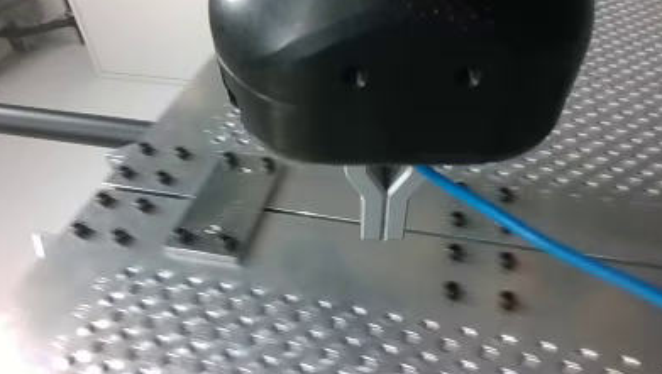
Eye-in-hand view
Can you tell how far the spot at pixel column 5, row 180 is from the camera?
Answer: 151.7 centimeters
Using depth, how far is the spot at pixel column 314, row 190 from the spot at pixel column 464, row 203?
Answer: 10.5 centimeters
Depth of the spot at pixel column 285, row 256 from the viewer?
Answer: 32.0 centimeters
